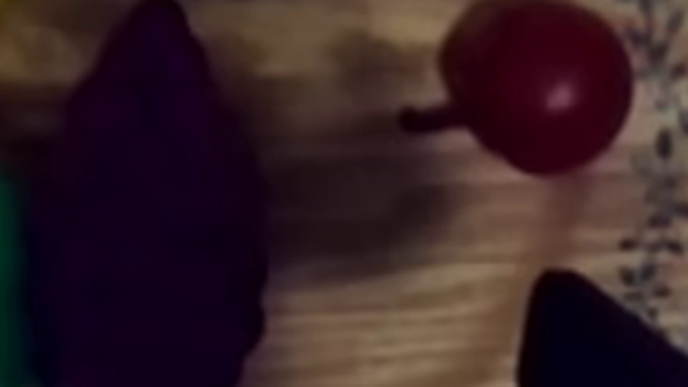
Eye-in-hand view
1. Width across the small red fruit at x=531, y=62, please. Use centimetres. Leave out the unit.
4.3
